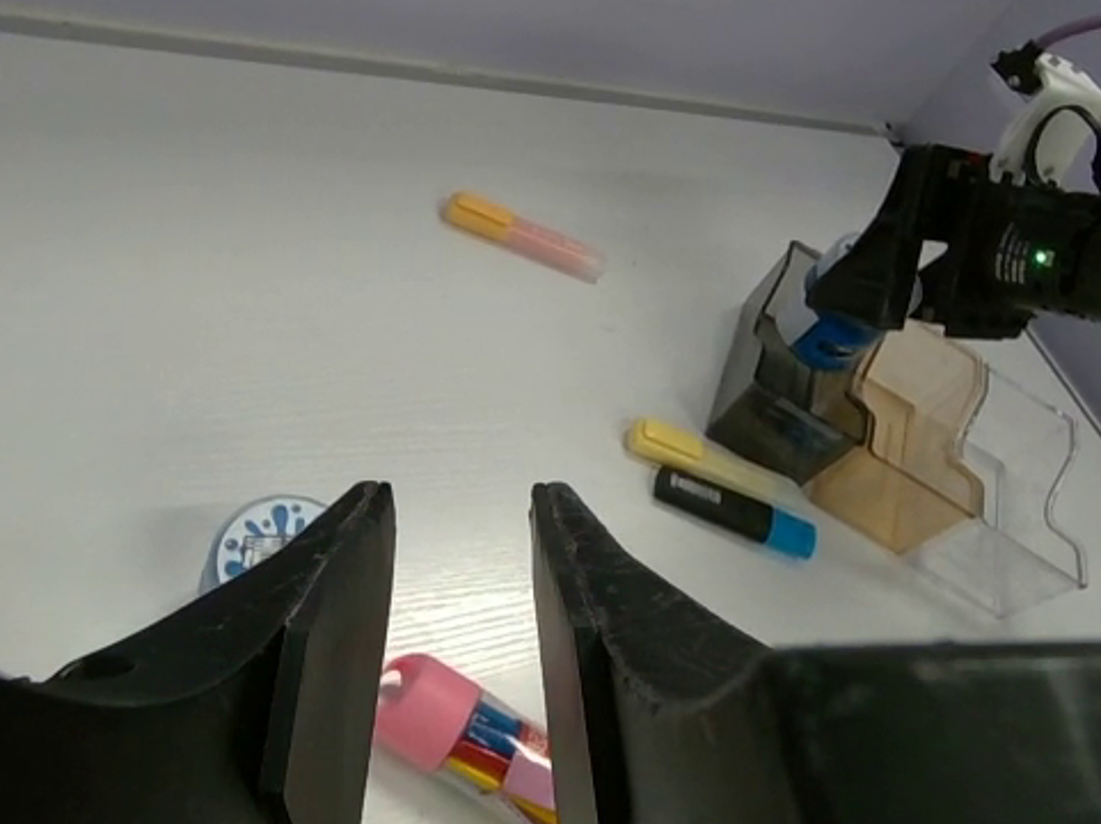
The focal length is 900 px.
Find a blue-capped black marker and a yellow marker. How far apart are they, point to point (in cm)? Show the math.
Blue-capped black marker: at (770, 525), depth ≈ 53.7 cm
Yellow marker: at (658, 442), depth ≈ 54.3 cm
Offset across the image ≈ 8.3 cm
Depth offset = 54.3 - 53.7 = 0.6 cm
Distance = √(offset across the image² + depth offset²) = √(8.3² + 0.6²) = 8.3 cm
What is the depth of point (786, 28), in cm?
81.3
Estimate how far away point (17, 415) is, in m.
0.420
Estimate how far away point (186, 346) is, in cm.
47.6
